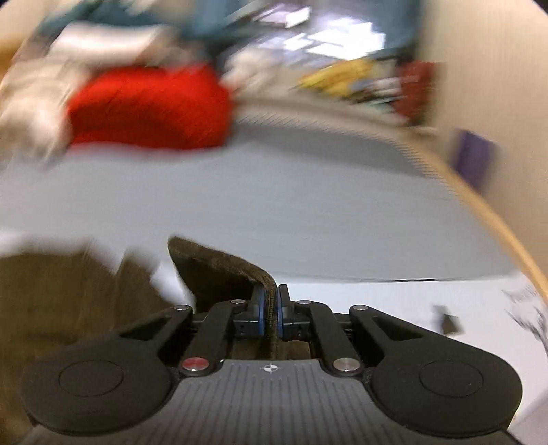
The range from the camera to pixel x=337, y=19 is 53.3 inches.
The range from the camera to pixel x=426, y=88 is 34.7 inches.
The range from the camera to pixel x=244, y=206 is 19.1 inches.
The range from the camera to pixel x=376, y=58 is 45.7 inches.
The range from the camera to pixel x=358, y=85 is 42.6 inches.
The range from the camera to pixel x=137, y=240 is 15.1 inches.
